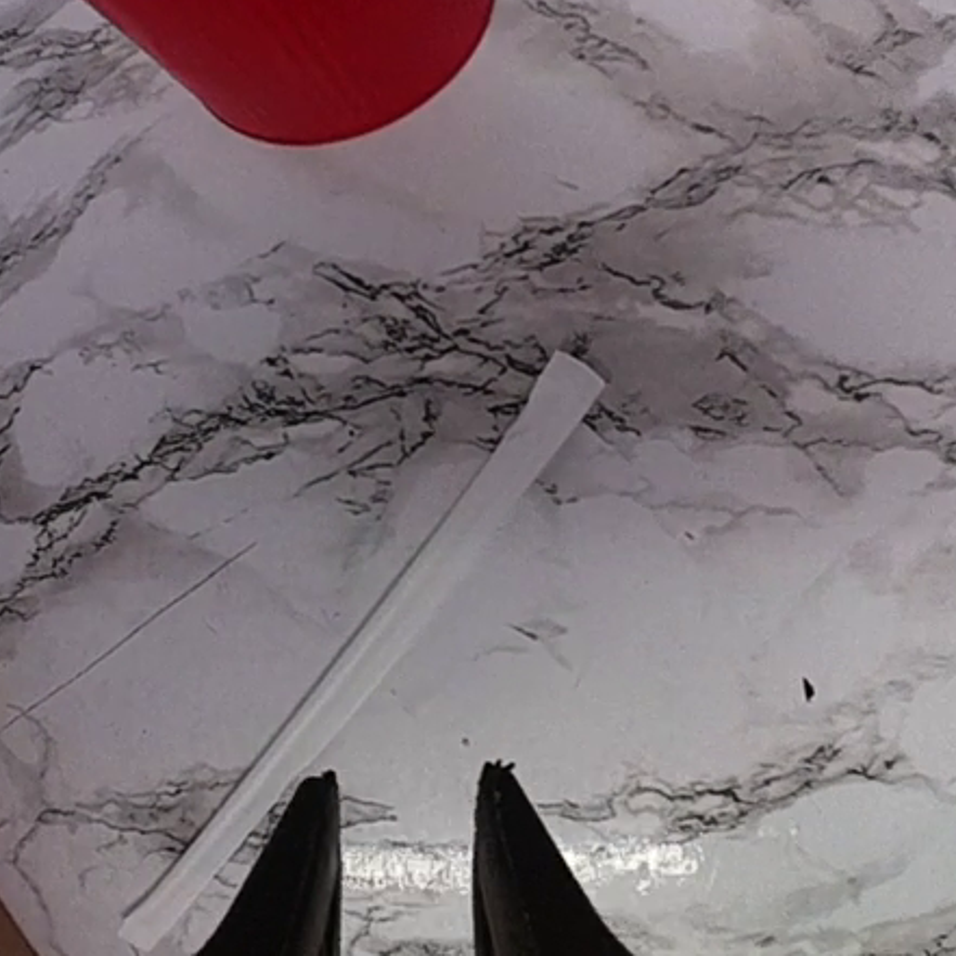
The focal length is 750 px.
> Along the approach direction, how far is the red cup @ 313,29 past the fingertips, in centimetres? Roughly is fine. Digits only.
12
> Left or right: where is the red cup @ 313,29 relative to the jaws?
left
